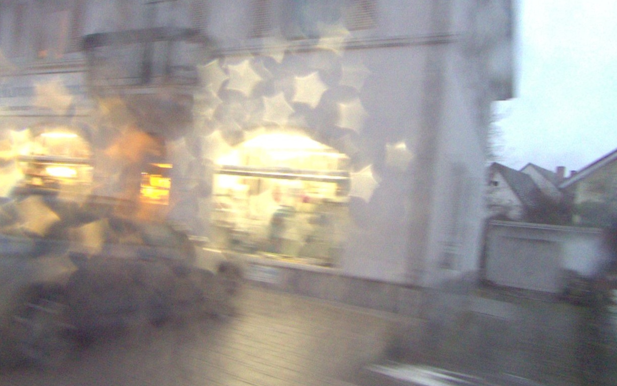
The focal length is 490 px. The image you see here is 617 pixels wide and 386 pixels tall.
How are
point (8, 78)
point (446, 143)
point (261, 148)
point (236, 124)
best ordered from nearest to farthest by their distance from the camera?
point (446, 143), point (236, 124), point (261, 148), point (8, 78)

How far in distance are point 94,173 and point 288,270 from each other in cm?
558

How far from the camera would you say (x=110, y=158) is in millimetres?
11551

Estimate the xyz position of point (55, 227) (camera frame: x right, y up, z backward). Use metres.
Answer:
(-2.23, -0.29, -4.21)

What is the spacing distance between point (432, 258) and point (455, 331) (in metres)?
2.99

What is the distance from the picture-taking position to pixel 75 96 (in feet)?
39.8

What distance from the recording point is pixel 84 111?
39.3ft

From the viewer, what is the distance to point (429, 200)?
866 centimetres

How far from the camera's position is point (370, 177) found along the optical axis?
909 cm

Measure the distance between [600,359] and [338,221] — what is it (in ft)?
17.2

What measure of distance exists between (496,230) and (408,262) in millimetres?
15430

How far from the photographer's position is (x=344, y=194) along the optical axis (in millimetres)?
10645

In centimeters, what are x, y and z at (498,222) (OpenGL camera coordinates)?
(826, -126, -2221)

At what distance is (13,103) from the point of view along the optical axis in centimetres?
1302

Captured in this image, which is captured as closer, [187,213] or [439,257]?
[439,257]

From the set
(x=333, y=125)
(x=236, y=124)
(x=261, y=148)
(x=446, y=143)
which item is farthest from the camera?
(x=261, y=148)

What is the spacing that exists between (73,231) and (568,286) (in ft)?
69.1

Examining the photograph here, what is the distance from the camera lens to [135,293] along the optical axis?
4.97 metres

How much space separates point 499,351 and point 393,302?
2616 millimetres

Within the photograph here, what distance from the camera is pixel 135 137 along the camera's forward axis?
1134cm

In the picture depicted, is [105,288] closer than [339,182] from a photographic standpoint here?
Yes

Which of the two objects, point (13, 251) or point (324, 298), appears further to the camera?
point (324, 298)

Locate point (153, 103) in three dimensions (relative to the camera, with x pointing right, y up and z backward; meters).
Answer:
(-3.50, 1.94, -11.12)
